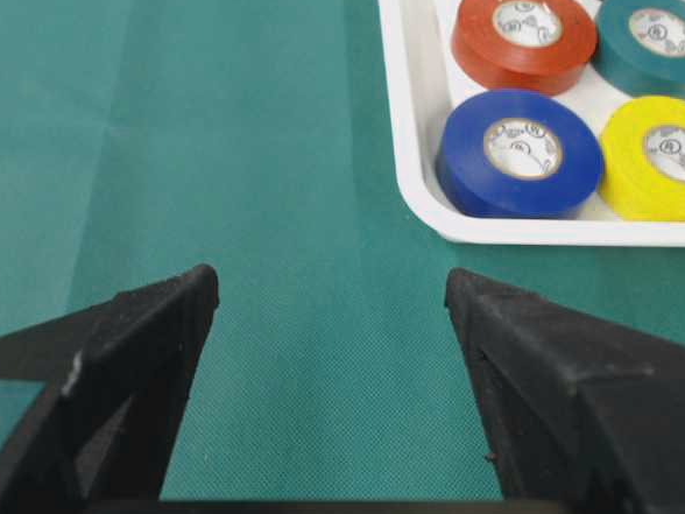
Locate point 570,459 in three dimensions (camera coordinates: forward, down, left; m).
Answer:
(0.101, 0.027, -0.030)

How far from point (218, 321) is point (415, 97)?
0.134 meters

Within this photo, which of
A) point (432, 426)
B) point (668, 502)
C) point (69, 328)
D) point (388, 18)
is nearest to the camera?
point (668, 502)

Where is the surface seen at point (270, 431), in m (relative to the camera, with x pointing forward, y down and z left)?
(0.285, 0.066, 0.027)

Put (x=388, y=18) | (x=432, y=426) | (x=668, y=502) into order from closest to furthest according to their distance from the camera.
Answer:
(x=668, y=502) → (x=432, y=426) → (x=388, y=18)

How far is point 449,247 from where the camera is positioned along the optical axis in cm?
33.9

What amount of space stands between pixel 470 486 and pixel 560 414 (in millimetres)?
192

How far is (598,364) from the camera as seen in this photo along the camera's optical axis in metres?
0.095

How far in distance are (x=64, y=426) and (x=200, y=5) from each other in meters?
0.360

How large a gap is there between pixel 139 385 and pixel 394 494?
18.1 cm

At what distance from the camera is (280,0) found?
421 mm

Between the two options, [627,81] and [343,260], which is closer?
[343,260]

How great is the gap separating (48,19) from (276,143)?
14.3cm

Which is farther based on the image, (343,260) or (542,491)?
(343,260)

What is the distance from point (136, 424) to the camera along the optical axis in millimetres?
124

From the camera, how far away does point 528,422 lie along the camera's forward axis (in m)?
0.121

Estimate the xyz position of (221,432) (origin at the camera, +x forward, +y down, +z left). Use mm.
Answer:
(282, 66, 45)

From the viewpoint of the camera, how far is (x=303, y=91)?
1.260 ft

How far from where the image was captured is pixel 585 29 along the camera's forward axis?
0.399 meters

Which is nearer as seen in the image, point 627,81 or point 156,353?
point 156,353

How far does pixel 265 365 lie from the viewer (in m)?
0.299

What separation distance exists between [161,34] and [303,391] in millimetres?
212

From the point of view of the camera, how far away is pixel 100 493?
0.115m
